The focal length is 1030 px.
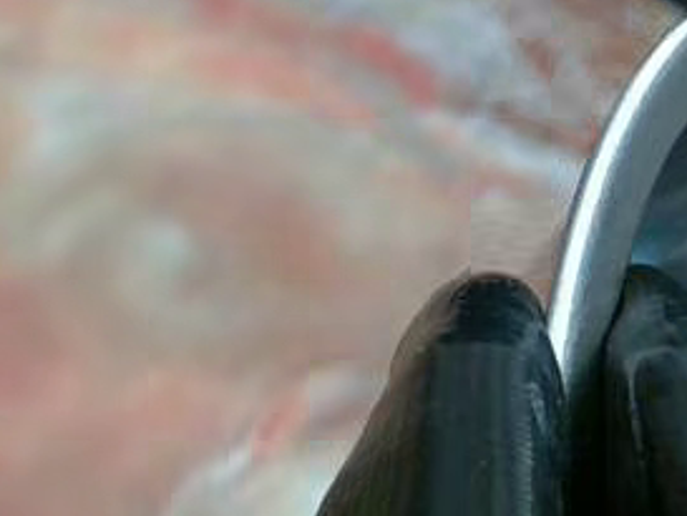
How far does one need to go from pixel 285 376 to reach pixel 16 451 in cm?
7.3

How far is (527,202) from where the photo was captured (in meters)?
0.410

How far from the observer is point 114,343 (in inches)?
10.06

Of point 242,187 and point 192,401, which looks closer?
point 192,401

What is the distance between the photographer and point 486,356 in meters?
0.071

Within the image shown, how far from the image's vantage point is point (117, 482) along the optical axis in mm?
225

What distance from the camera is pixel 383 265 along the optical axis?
12.99 inches

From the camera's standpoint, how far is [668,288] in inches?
3.46

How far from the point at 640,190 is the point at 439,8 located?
1.519 feet

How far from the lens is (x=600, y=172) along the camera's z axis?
9.0cm

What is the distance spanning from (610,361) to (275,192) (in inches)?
10.26

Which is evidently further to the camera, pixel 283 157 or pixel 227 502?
pixel 283 157

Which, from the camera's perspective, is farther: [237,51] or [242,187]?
[237,51]

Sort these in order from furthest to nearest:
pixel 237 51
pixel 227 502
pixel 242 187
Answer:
pixel 237 51 > pixel 242 187 > pixel 227 502

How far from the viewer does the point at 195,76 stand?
1.216 feet

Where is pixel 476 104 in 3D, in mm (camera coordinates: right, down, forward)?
(61, -70, 463)

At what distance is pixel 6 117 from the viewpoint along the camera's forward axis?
305 mm

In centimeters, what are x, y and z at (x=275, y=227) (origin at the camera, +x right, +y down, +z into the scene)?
(-2.0, -0.9, 32.1)

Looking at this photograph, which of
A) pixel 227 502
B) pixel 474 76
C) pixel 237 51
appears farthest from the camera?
pixel 474 76

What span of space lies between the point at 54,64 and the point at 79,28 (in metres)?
0.029

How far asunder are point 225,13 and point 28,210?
16.8cm

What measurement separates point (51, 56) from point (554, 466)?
0.305 metres

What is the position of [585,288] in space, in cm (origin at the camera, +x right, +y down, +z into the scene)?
(2.0, 0.3, 8.5)
